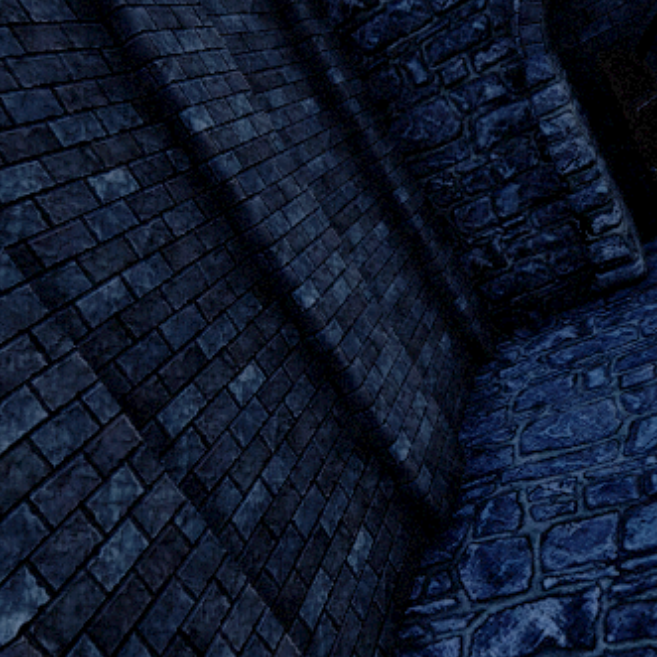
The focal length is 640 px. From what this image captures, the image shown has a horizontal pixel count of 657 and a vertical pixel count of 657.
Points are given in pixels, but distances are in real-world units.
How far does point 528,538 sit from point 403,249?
350cm

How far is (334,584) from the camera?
14.8 ft

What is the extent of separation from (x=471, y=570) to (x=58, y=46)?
4571mm

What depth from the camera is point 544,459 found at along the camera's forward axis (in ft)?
18.1

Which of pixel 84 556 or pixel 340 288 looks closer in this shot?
pixel 84 556

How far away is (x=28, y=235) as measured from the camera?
354 centimetres

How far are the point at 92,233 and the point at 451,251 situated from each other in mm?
4940

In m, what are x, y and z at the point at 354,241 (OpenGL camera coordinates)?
(0.29, 0.88, -6.30)

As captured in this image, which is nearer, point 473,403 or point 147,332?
point 147,332

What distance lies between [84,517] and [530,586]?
2951mm

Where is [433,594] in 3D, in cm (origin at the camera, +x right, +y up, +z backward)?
(84, -197, -499)

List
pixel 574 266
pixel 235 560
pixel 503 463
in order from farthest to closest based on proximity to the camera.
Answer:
pixel 574 266 → pixel 503 463 → pixel 235 560

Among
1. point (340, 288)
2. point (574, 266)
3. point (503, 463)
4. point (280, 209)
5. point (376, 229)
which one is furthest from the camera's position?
point (574, 266)

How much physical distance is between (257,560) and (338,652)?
881 millimetres

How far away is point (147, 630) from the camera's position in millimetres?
3165

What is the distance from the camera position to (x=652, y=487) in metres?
4.47

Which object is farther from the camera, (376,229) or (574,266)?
(574,266)

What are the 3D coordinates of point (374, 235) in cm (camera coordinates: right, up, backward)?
(52, 101, -670)

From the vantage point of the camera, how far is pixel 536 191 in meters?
7.16

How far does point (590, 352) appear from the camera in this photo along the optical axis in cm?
655

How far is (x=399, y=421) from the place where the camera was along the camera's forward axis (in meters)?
5.46

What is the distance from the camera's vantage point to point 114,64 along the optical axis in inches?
174

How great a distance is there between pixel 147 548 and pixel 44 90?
2.60m
